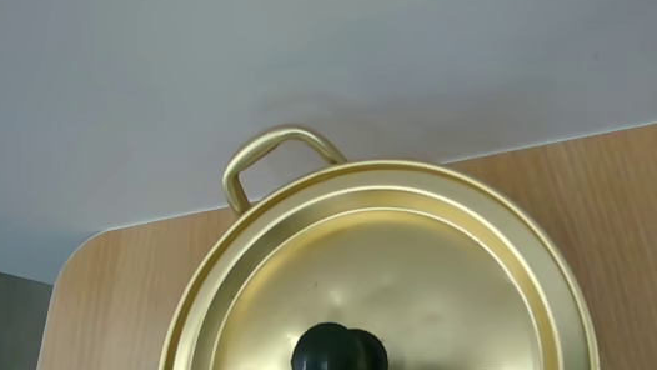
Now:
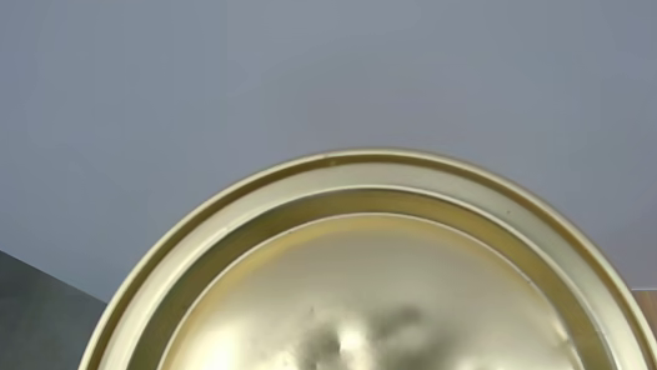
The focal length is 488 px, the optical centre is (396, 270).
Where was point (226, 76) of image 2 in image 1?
out of view
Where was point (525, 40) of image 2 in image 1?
out of view
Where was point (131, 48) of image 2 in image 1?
out of view
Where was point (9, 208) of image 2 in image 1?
out of view
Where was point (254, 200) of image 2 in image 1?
moved
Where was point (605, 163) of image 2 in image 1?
out of view
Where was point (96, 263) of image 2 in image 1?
out of view
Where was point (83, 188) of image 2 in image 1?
out of view
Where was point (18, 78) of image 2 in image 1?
out of view
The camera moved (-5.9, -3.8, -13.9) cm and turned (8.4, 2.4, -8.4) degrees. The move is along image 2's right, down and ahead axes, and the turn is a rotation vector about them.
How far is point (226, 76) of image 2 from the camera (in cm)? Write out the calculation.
Match in image 1: out of view, so can't triangulate
Estimated depth ≈ 22.3 cm
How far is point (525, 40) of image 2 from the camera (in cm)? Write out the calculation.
Match in image 1: out of view, so can't triangulate
Estimated depth ≈ 19.6 cm
